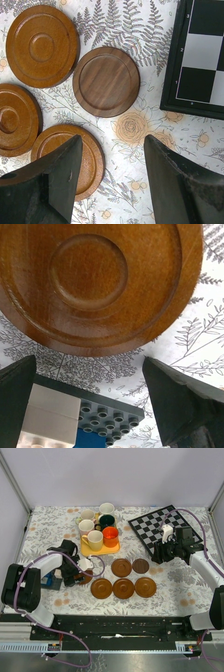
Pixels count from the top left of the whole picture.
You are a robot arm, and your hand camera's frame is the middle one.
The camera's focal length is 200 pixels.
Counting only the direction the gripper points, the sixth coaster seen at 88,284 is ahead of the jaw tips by 1.1 cm.
